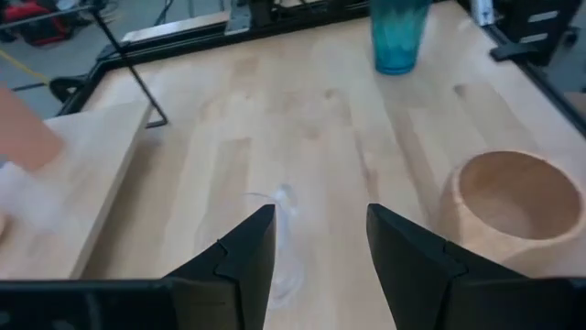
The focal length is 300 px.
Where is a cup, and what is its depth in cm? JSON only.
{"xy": [397, 15], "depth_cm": 37.1}
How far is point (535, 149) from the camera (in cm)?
31.1
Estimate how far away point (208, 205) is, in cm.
35.1
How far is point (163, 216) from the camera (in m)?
0.353
